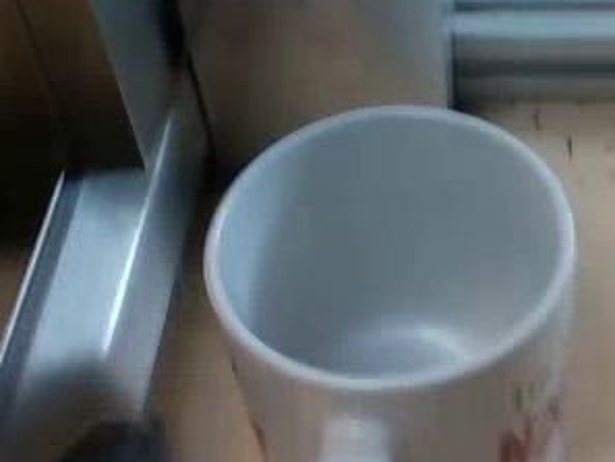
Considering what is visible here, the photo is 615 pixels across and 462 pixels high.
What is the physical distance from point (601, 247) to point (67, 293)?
0.164 metres

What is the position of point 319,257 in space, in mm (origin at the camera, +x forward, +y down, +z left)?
(329, 7, -3)

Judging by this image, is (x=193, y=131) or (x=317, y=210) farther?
(x=193, y=131)

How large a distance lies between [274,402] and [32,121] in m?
0.125

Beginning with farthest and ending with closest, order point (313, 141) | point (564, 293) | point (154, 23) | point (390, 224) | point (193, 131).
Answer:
point (193, 131)
point (154, 23)
point (390, 224)
point (313, 141)
point (564, 293)

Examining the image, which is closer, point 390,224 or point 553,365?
point 553,365

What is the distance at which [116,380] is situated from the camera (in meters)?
0.328

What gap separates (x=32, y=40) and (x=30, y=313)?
0.231 feet

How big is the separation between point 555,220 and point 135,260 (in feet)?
0.398

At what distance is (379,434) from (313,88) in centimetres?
15.7

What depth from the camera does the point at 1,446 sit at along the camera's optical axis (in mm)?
304

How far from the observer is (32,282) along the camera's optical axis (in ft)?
1.098

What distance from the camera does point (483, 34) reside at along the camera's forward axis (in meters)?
0.413

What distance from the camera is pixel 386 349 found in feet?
1.187

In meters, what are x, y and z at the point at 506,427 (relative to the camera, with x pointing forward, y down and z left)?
(0.280, 0.044, -0.044)

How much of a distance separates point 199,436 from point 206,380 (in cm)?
1.9

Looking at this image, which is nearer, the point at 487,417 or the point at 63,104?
the point at 487,417

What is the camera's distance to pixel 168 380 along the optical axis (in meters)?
0.379

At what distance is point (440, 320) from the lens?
1.173 feet

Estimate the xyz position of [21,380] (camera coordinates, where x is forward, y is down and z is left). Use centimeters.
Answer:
(31.6, 3.6, 6.9)

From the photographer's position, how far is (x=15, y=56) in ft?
1.105

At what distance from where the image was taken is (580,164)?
412 millimetres

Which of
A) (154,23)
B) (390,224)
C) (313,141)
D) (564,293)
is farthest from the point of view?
(154,23)
